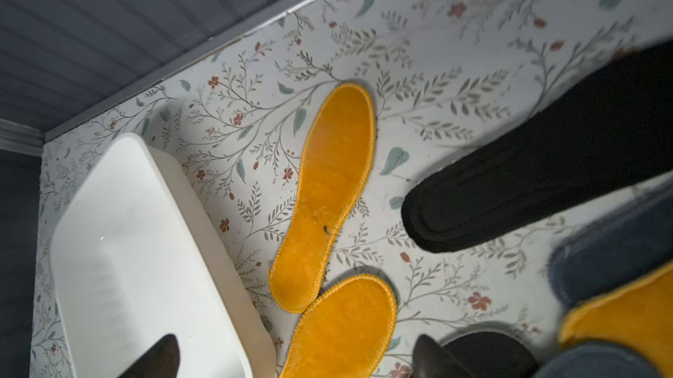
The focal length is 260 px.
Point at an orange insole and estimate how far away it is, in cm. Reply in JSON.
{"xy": [339, 143], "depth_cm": 28.2}
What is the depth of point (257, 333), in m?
0.27
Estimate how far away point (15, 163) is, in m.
0.58
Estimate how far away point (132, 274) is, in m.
0.41
